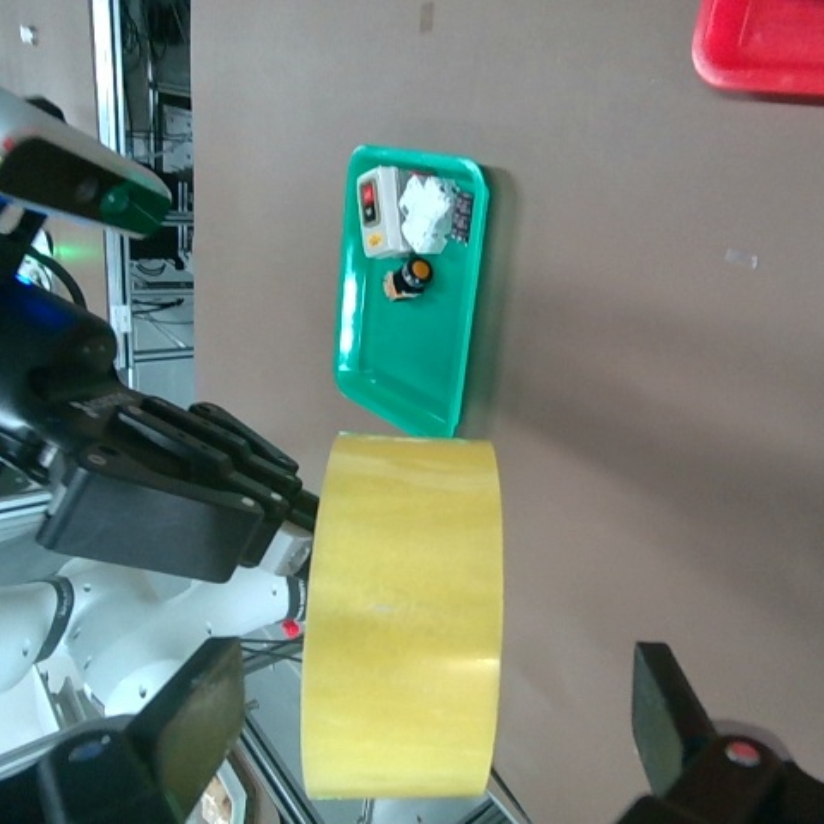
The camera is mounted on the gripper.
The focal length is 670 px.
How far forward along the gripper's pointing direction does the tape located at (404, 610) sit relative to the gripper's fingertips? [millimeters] The tape located at (404, 610): 9mm.
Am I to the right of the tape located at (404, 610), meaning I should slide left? Yes.
